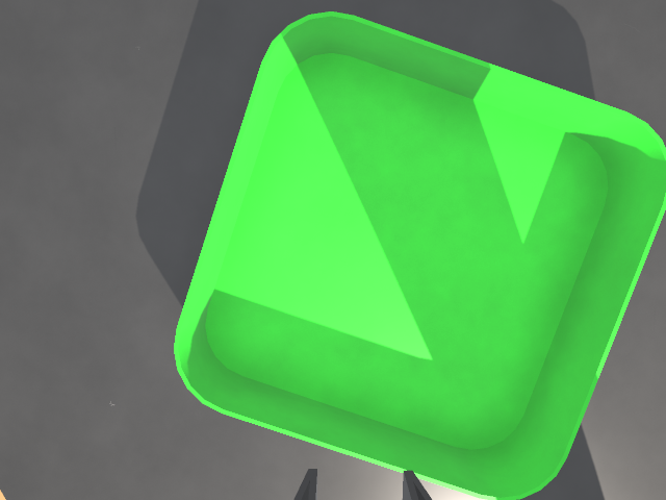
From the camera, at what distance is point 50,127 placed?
35.4 centimetres

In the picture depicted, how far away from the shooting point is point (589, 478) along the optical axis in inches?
14.78

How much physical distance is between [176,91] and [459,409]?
1.145 feet

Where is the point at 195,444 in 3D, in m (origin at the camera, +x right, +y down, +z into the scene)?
(-0.117, 0.165, 0.374)

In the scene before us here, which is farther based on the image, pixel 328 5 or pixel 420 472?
pixel 328 5

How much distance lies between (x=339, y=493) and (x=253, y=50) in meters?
0.374

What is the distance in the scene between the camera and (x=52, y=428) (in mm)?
373

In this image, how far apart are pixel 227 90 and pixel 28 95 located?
6.28 inches

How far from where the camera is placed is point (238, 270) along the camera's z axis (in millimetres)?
360

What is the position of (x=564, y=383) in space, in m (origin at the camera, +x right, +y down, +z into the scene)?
(0.174, 0.100, 0.330)

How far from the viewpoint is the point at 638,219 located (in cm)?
31.0

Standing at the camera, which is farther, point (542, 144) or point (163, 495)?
point (163, 495)

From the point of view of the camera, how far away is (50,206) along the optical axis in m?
0.359

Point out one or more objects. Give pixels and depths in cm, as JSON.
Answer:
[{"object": "bin", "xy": [418, 257], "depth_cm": 35.9}]

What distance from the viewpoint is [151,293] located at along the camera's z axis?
0.364 meters

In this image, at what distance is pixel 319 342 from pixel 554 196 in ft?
0.735

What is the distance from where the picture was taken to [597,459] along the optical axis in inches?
14.73
